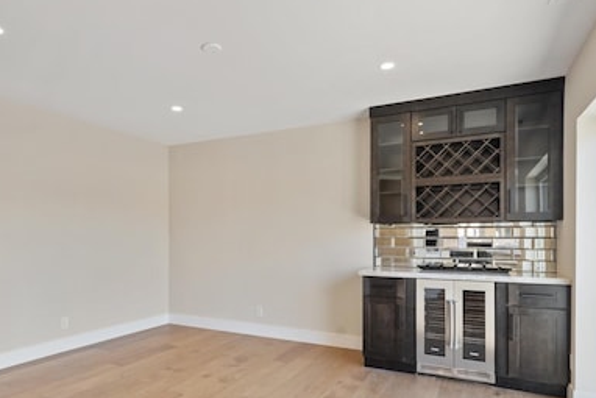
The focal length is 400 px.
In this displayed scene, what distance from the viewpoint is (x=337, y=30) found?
8.84ft

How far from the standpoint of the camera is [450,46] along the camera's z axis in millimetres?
2968

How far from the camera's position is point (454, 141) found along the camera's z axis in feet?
13.0

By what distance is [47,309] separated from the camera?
386 centimetres

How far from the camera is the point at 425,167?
4.08m

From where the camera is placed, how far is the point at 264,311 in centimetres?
490

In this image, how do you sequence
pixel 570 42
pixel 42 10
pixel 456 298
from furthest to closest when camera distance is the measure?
1. pixel 456 298
2. pixel 570 42
3. pixel 42 10

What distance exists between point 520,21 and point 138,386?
378cm

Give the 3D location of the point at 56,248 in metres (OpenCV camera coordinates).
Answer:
(-2.63, 0.55, 4.05)

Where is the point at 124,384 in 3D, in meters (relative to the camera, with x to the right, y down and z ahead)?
(-1.49, 1.59, 3.12)

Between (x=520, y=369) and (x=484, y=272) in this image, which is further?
(x=484, y=272)

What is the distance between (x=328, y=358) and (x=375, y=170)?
6.62ft

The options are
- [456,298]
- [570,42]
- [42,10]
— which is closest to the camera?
[42,10]

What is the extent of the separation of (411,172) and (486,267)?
1.17 metres

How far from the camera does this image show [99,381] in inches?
124

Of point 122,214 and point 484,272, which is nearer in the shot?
point 484,272

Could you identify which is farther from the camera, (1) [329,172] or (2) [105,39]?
(1) [329,172]

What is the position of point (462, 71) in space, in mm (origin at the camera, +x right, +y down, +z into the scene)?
(1275, -984, 3412)

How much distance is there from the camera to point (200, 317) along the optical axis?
5.26 metres

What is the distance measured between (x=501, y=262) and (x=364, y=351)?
1.56 metres

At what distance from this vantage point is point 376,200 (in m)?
4.26

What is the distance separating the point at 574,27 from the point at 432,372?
9.17ft

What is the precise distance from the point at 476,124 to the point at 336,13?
2036 mm
